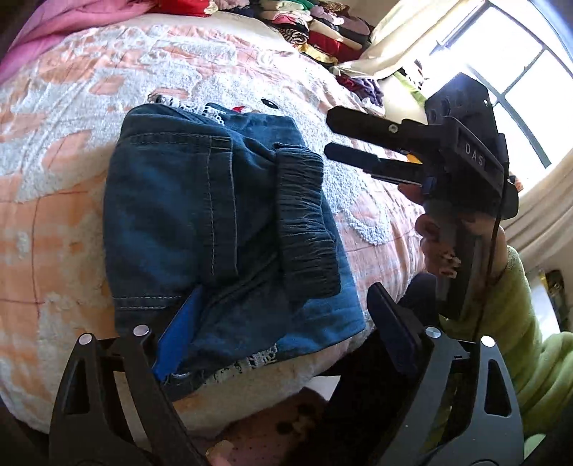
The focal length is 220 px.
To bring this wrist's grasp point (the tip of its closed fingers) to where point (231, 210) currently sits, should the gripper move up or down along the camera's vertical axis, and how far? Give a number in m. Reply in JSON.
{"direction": "up", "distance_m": 0.045}

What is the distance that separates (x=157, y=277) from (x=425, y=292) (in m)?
0.328

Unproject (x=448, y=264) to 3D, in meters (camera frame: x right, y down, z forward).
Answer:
(0.133, 0.029, 0.143)

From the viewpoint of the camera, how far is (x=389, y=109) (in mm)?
1528

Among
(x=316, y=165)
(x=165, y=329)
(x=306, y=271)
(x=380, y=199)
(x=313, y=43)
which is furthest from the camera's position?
(x=313, y=43)

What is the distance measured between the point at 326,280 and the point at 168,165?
0.113 meters

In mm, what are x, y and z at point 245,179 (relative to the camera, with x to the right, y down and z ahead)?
(-25, -31, 131)

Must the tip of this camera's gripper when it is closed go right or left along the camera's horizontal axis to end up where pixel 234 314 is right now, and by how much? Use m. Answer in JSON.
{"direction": "left", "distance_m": 0.027}

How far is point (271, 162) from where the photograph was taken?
0.141m

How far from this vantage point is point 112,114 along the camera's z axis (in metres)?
0.149

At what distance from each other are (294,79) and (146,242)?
1.580ft

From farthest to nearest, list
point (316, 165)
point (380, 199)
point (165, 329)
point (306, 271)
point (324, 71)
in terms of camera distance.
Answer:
point (324, 71)
point (380, 199)
point (316, 165)
point (306, 271)
point (165, 329)

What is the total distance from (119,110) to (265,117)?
0.161 metres

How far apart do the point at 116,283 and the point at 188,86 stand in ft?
0.848

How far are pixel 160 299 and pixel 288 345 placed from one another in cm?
8.2

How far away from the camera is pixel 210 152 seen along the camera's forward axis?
12.4cm

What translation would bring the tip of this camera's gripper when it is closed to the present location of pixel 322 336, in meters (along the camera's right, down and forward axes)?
(0.027, 0.042, 0.014)

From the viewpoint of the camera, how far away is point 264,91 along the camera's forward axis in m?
0.317

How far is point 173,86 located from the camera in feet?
0.690

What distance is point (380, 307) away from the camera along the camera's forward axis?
95 mm

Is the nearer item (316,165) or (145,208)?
(145,208)

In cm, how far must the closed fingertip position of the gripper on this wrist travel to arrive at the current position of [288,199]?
5.3

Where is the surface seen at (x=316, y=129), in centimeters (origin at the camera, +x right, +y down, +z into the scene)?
(4.6, -14.9, 30.7)

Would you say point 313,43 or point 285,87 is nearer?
point 285,87

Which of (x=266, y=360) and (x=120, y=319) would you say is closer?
(x=120, y=319)

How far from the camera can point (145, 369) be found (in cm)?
4.7

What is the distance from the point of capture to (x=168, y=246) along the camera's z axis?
4.09 inches
